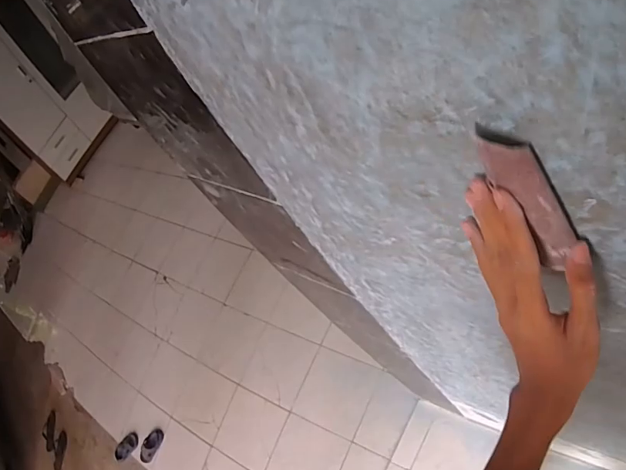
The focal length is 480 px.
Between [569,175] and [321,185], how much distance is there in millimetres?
239

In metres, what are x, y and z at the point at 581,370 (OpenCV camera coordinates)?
(0.178, 0.091, 0.273)

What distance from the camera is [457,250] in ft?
1.30

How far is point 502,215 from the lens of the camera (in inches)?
10.24

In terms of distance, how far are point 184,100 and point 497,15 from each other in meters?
0.33

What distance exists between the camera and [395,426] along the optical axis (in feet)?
5.31

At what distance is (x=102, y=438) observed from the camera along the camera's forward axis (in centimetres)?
240.4

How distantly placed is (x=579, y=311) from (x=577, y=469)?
1.38 m

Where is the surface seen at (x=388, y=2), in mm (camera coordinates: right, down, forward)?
(28, -111, 207)

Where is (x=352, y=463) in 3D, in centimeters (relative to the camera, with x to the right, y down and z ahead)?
(10.8, 83.4, 161.4)

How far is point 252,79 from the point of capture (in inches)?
13.16

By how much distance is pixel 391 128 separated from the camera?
295 millimetres

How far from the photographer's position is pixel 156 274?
2.70 m

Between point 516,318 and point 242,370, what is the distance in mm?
1927

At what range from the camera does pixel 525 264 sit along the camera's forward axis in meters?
0.26

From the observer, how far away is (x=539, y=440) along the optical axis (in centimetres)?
29.9
